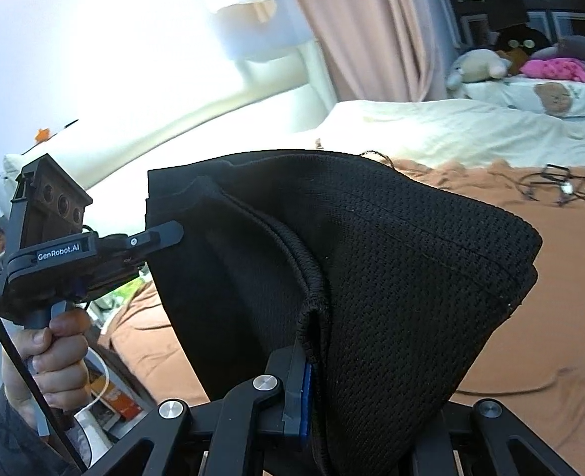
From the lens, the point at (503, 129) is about 37.7 inches away.
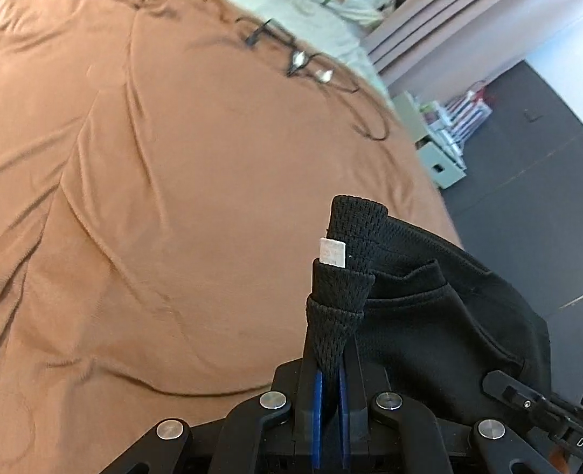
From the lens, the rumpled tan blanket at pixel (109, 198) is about 10.2 inches away.
